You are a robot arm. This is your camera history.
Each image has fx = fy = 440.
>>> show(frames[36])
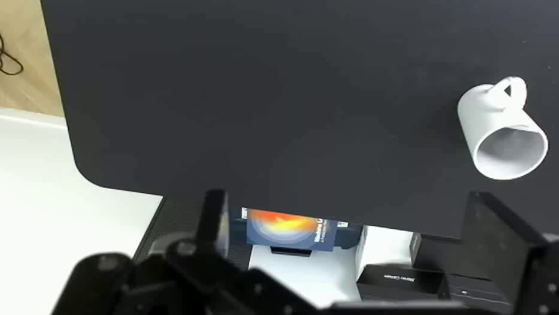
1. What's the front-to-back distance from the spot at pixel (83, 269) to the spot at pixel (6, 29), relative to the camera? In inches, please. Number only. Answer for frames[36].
55.9
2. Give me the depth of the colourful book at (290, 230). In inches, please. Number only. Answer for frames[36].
45.5
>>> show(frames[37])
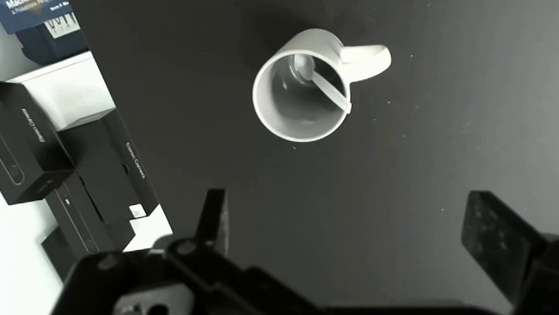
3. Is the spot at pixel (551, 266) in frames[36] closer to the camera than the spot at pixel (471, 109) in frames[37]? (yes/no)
Yes.
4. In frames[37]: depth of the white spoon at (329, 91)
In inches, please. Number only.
15.8
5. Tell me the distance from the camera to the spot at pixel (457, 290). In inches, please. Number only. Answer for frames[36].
42.3
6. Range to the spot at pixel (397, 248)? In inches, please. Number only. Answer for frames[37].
23.3
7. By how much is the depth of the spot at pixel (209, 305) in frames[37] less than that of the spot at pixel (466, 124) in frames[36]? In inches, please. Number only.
20.4
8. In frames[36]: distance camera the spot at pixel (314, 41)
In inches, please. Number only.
25.0
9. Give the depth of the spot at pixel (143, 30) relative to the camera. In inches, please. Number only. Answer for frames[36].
25.6
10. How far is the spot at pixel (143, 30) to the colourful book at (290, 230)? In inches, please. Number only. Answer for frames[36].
26.6
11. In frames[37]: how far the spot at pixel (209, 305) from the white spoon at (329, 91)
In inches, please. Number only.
12.8
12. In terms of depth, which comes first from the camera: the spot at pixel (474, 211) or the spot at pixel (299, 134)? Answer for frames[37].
spot at pixel (474, 211)
